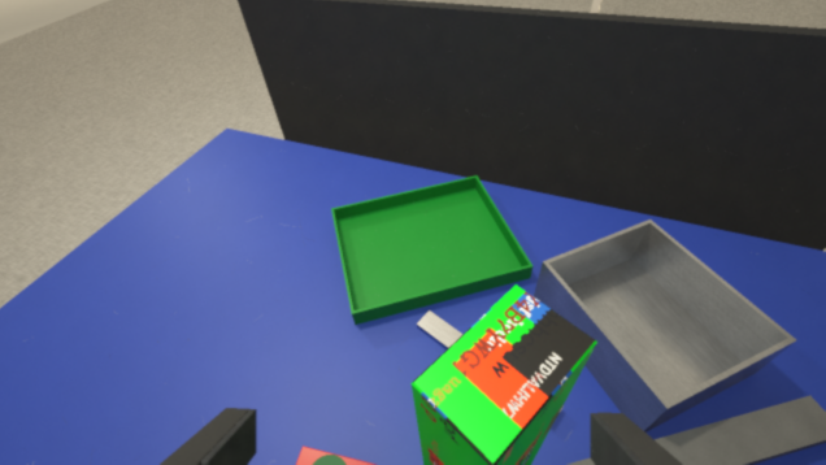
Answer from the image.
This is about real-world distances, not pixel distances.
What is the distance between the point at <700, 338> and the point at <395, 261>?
289 mm
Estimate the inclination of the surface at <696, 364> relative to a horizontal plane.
0°
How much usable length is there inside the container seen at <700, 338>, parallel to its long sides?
131 mm
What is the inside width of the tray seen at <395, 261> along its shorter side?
145 mm
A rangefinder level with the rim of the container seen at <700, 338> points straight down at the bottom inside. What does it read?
52 mm
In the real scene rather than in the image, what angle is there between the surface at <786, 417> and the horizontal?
0°
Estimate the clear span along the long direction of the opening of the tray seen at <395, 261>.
177 mm
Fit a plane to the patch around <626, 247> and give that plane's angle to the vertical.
0°
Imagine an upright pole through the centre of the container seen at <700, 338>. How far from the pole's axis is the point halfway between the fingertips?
237 mm
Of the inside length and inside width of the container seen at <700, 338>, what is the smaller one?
112 mm
